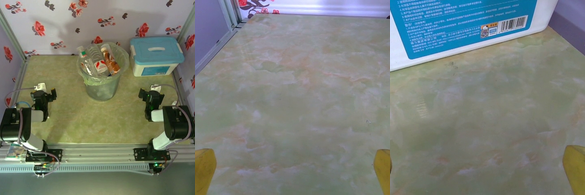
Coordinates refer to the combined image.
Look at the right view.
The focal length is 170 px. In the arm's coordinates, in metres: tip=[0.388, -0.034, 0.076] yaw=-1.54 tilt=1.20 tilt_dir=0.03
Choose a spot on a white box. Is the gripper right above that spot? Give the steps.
White box: pixel (441, 26)
Going straight down, the gripper lands at: (478, 188)
Offset right in the image: about -0.037 m
Offset up in the image: about 0.158 m
Image right, in the arm's axes = (cos(yaw), sin(yaw)) = (cos(-1.54), sin(-1.54)) = (0.031, -1.000)
Image up, in the arm's axes = (-sin(yaw), cos(yaw)) = (1.000, 0.031)
Move = offset right * image right + offset up * image up = -0.037 * (0.031, -1.000) + 0.158 * (1.000, 0.031) = (0.157, 0.042) m
Target = tip + move = (0.388, -0.034) + (0.157, 0.042) = (0.545, 0.008) m
Distance to move = sqrt(0.157^2 + 0.042^2) = 0.163 m
Lined up (within 0.02 m)? 0.163 >= 0.02, so no
